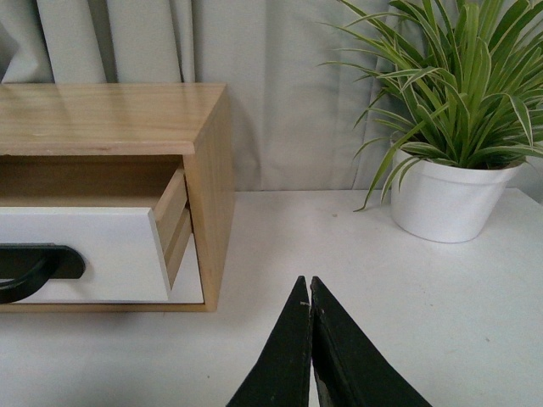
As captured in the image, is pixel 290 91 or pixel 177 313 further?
pixel 290 91

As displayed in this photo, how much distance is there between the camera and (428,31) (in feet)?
1.42

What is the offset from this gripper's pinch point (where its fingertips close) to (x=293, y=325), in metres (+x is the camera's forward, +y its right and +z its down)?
(-0.023, -0.003, 0.004)

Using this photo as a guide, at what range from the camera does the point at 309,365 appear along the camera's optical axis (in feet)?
0.23

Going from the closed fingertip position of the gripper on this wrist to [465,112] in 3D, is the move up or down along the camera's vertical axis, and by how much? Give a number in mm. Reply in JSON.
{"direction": "up", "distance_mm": 140}

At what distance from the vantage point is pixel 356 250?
1.609ft

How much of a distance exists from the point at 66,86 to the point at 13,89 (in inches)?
2.85

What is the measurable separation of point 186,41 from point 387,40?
0.29 m

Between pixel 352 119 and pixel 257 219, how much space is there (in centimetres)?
23.1

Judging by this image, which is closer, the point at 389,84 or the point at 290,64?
the point at 389,84

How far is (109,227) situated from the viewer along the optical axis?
0.21m

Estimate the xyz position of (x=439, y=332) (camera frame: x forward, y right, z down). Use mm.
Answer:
(368, 183, 138)

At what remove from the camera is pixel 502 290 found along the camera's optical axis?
42.1cm

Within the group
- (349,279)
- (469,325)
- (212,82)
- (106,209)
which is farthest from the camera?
(212,82)

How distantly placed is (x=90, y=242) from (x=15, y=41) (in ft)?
1.49

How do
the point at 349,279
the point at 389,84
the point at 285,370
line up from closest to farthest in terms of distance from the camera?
1. the point at 285,370
2. the point at 349,279
3. the point at 389,84

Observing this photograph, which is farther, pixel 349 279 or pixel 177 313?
pixel 349 279

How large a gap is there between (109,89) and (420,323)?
1.662 feet

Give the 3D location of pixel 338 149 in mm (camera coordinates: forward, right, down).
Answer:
(598, 119, -103)

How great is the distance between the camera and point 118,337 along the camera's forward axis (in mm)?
362

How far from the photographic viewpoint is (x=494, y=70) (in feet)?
1.28

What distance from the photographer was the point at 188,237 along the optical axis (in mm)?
317

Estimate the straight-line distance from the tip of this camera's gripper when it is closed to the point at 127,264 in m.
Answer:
0.17

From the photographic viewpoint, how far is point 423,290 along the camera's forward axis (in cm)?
42.2

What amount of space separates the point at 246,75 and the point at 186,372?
16.33 inches

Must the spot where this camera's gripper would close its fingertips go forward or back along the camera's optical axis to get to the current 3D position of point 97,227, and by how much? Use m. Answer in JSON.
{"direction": "forward", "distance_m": 0.114}

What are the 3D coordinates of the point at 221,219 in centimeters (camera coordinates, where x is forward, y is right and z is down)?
(44.1, -6.5, 1.5)
